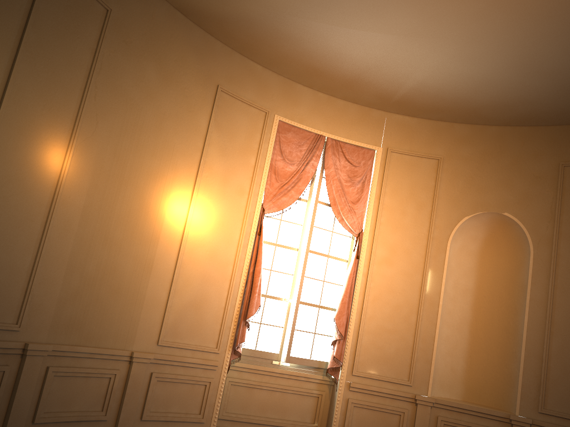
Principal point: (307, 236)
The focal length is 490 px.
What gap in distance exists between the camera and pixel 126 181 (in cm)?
458

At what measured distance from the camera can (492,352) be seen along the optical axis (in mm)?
5937

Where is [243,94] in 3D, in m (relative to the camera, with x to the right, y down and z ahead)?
(-0.73, -1.60, 5.59)

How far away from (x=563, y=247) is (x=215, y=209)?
152 inches

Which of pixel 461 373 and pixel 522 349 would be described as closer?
pixel 522 349

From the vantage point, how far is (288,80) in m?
5.94

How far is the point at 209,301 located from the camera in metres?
5.22

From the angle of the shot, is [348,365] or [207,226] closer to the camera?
[207,226]

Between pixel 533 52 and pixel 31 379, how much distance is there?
5.19 meters

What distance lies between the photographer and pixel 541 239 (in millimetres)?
5636

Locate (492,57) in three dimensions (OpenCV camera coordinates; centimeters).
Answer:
(181, -175, 481)

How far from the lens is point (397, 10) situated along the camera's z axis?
4390 millimetres

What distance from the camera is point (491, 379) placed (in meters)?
5.86

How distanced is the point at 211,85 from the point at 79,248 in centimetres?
225

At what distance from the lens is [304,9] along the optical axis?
461cm

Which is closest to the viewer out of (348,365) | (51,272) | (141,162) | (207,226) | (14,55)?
(14,55)

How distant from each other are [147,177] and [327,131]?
2343mm

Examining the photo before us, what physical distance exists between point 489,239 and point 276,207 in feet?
8.93

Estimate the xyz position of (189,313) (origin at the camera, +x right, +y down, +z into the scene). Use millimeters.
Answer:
(-1218, 800, 5084)

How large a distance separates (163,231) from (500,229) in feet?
13.1

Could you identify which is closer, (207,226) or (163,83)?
(163,83)

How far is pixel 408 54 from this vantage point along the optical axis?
16.4 ft

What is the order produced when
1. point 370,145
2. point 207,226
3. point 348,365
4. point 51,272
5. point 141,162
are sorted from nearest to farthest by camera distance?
point 51,272
point 141,162
point 207,226
point 348,365
point 370,145
